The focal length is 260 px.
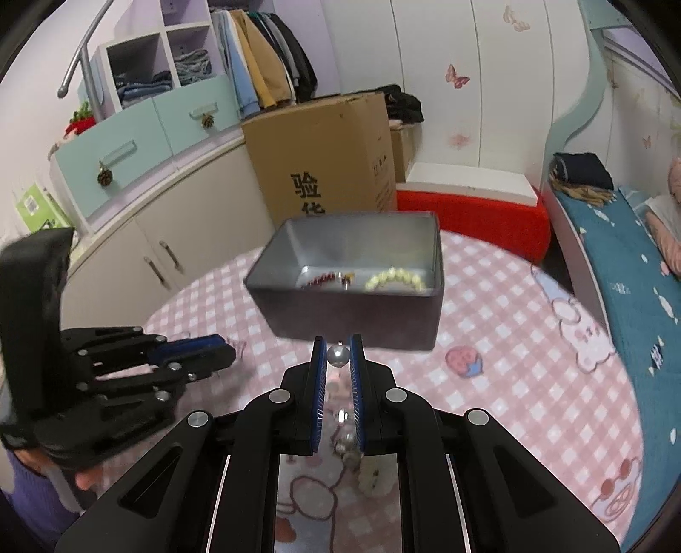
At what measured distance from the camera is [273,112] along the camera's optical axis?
2.573ft

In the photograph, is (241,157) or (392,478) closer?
(392,478)

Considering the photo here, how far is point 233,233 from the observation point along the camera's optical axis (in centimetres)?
91.0

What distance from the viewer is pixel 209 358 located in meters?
0.15

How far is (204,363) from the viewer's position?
146 mm

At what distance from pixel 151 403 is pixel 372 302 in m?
0.14

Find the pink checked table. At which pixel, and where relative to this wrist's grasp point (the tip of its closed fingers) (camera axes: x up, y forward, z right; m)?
(532, 362), offset (-0.027, 0.031, 0.156)

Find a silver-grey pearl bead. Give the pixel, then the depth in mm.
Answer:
(339, 356), 126 mm

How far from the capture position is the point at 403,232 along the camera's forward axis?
23.0 centimetres

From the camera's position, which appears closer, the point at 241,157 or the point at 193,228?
the point at 193,228

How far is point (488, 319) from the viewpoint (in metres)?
0.20

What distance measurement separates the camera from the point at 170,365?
0.414 ft

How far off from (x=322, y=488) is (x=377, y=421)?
115 mm

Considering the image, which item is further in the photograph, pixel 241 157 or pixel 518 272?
pixel 241 157

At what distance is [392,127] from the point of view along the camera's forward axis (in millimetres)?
972

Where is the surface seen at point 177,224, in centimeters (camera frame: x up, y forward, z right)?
(18.1, 69.0, -48.7)

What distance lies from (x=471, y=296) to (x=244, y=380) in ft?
0.71

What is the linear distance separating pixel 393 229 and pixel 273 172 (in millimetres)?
798

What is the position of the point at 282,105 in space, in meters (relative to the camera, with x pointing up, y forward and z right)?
(0.797, 0.967, -0.238)
